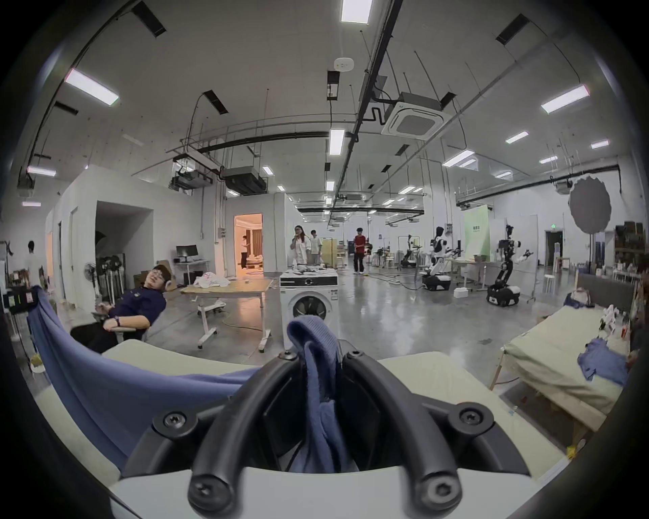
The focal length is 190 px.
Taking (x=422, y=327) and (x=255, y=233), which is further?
(x=255, y=233)

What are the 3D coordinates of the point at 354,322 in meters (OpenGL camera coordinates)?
(0.440, -0.943, -2.774)

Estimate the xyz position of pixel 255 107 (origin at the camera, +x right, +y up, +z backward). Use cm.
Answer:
(-207.3, 453.5, -431.8)

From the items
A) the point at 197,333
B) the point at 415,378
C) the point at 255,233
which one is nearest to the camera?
the point at 415,378

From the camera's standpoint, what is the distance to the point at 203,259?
233.66 inches

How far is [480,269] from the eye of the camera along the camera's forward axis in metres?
4.168

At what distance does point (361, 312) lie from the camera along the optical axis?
3.149m

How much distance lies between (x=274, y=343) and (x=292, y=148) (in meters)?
7.611

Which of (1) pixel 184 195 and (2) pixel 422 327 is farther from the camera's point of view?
(1) pixel 184 195

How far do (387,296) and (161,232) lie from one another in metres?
6.372

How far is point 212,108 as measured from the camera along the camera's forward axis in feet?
12.654

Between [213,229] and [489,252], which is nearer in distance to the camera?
[489,252]

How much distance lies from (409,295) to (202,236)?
22.102 ft

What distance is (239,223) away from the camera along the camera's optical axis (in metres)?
7.057

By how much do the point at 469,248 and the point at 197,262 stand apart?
26.632 feet

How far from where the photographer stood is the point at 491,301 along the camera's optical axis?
2774 millimetres

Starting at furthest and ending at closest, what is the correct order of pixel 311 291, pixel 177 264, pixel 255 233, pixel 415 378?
pixel 255 233
pixel 177 264
pixel 311 291
pixel 415 378

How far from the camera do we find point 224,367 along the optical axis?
786 mm

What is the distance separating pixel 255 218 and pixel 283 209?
122.7 cm

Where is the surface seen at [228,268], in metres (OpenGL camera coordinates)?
(-3.680, -0.329, -6.772)

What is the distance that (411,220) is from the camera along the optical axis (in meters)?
8.046

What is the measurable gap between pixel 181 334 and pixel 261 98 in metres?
5.887

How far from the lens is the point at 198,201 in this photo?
577.4cm
